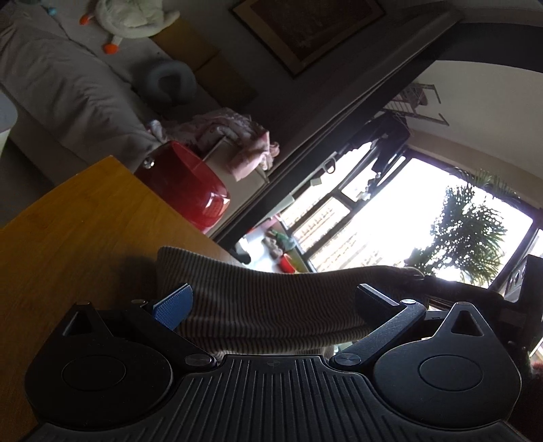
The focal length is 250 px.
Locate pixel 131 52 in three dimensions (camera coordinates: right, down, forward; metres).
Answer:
(-0.782, -0.961, 1.004)

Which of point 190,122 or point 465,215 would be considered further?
point 465,215

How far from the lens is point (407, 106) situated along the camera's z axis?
2622mm

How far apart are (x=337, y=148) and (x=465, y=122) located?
171.8 cm

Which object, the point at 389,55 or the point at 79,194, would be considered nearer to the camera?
the point at 79,194

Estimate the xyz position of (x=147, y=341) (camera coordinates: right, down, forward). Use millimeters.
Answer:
(-41, 39, 70)

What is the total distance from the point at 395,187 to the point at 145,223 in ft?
10.609

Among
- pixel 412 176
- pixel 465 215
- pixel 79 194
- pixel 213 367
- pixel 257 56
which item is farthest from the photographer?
pixel 412 176

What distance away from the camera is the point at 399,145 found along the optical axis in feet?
8.915

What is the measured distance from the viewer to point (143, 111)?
0.953 metres

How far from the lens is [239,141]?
34.65 inches

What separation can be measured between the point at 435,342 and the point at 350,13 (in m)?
2.217

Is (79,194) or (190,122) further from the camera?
(190,122)

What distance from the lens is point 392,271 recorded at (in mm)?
202

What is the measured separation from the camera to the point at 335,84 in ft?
4.130

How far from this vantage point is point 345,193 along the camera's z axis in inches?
140.57

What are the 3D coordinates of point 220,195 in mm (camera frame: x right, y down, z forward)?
(-131, -74, 628)

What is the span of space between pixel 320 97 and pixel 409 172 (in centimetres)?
225.9

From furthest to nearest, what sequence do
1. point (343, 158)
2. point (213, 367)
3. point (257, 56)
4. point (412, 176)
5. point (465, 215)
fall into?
point (343, 158) > point (412, 176) > point (465, 215) > point (257, 56) > point (213, 367)

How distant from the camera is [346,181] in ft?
12.098

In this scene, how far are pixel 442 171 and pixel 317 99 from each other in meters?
2.219

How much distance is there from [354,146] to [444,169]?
3.904 ft

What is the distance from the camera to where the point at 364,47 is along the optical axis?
145.2 centimetres
